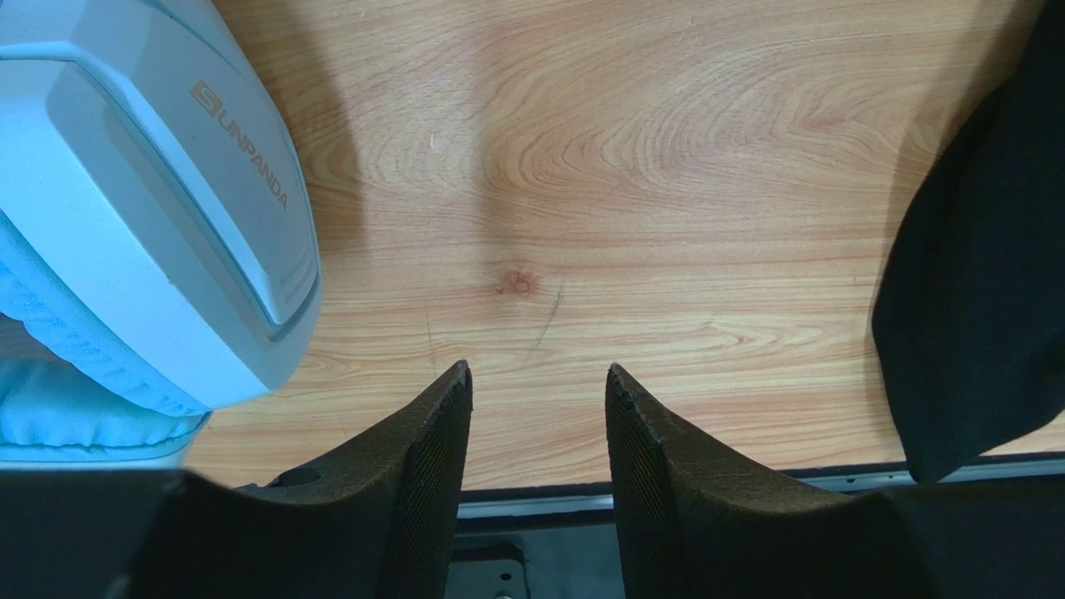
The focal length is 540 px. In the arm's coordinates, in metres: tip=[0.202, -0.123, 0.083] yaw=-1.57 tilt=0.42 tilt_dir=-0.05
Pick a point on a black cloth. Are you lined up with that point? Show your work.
Black cloth: at (970, 302)
Spot straight below the gripper: (535, 266)
Error right in the picture ≈ 0.175 m
Error up in the picture ≈ -0.011 m
Picture right, in the arm's axes = (cos(yaw), sin(yaw)) = (cos(-1.57), sin(-1.57)) = (0.001, -1.000)
Picture up, in the arm's axes = (-sin(yaw), cos(yaw)) = (1.000, 0.001)
Move = error right · picture right + error up · picture up = 0.175 · (0.001, -1.000) + (-0.011) · (1.000, 0.001) = (-0.011, -0.175) m
Goal = tip + move = (0.202, -0.123) + (-0.011, -0.175) = (0.191, -0.298) m
Distance to move = √((-0.011)² + (-0.175)²) = 0.175 m
Lined up (within 0.02 m)? 0.175 ≥ 0.02, so no
